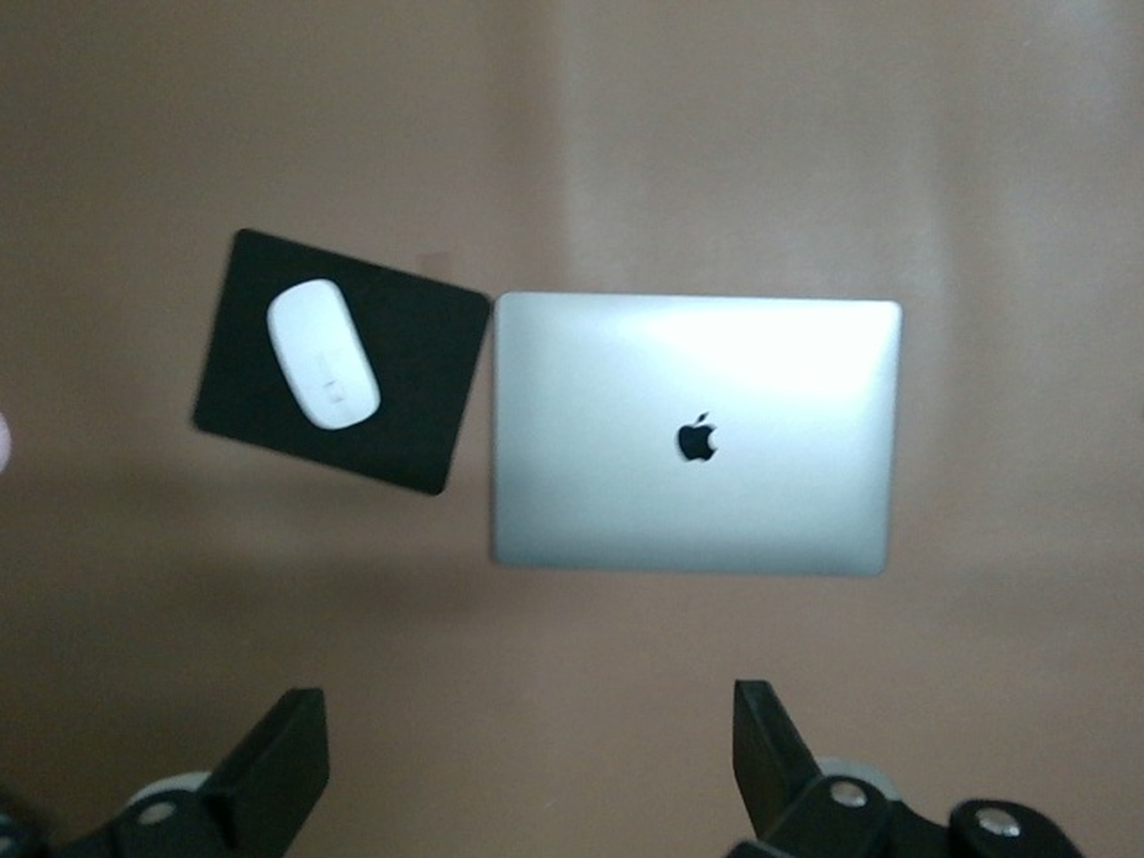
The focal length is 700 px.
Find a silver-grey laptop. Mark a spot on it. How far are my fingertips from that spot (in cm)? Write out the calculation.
Where the fingertips would meet: at (534, 698), depth: about 16.4 cm
Silver-grey laptop: at (676, 433), depth: about 52.7 cm
Forward = object depth - fingertip depth = 52.7 - 16.4 = 36.3 cm
Right of the fingertips: about 8.5 cm
Down from the fingertips: about -6.5 cm
Straight-line distance = sqrt(forward^2 + right^2 + down^2) = sqrt(36.3^2 + 8.5^2 + (-6.5)^2) = 37.8 cm
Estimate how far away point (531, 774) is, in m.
0.56
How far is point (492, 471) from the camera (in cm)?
53.9
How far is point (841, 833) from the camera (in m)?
0.10
